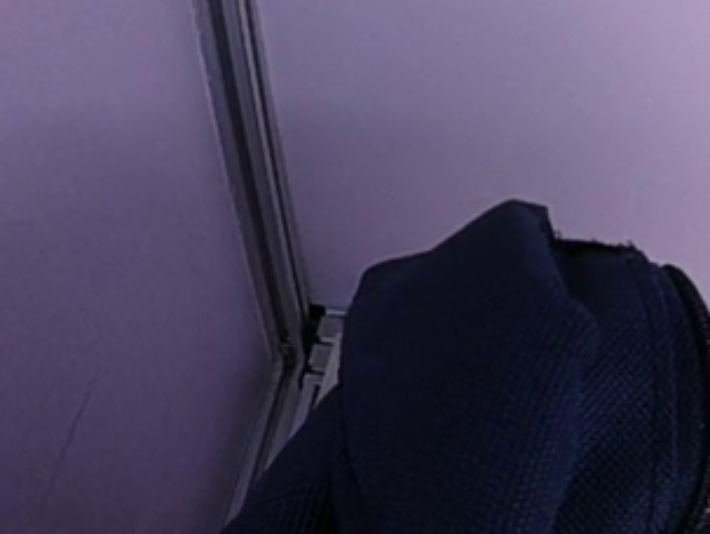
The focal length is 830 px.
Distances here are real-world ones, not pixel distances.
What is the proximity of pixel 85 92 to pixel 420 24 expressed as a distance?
0.213m

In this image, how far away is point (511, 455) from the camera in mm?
82

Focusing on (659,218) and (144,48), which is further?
(659,218)

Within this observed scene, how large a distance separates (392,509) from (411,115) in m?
0.464

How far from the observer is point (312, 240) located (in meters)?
0.628

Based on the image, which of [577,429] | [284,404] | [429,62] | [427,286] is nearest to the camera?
[577,429]

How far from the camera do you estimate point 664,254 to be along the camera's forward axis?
0.565 meters

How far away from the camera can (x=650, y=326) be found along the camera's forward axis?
0.337 feet

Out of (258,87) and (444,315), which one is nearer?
(444,315)

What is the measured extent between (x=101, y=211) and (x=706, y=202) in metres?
0.386

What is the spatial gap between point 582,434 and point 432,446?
0.064 feet

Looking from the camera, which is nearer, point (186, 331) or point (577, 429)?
point (577, 429)

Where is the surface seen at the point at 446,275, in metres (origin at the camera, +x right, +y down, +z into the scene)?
(0.012, 0.001, 0.110)

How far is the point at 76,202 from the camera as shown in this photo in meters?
0.367

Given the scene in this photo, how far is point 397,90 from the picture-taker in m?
0.518

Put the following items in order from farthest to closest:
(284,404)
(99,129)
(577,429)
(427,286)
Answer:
(284,404) → (99,129) → (427,286) → (577,429)

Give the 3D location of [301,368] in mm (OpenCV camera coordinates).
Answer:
(-43, 81, 654)

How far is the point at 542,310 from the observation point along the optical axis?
9.6 centimetres

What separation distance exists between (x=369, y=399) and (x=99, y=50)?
0.322m

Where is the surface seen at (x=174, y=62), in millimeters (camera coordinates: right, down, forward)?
(-103, -113, 449)

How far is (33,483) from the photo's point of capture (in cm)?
34.1

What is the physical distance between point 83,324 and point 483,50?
28.1cm

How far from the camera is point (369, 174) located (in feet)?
1.876
